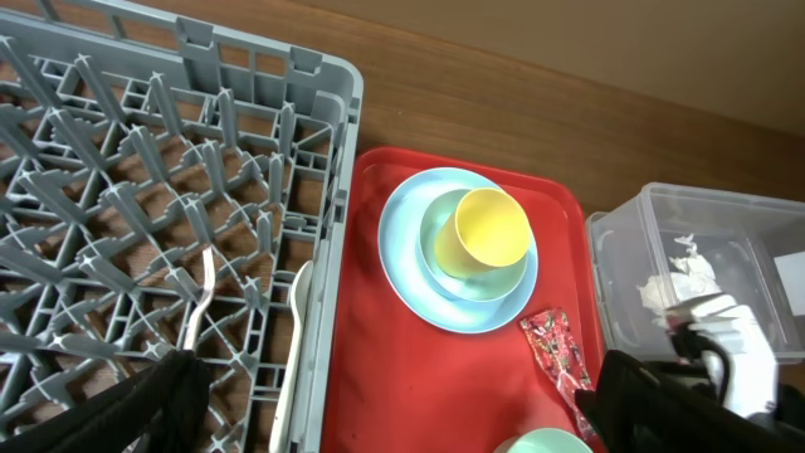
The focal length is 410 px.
Operator: How far forward is the white fork seen at (193,330), measured from the fingertips along where the gripper points in metres? Use a full sentence.
Robot: The remaining forward travel before the fingers are even with the white fork seen at (193,330) is 0.192 m.
Operator: Does aligning the hand with the white fork seen at (193,330) involve moving right?
Robot: nope
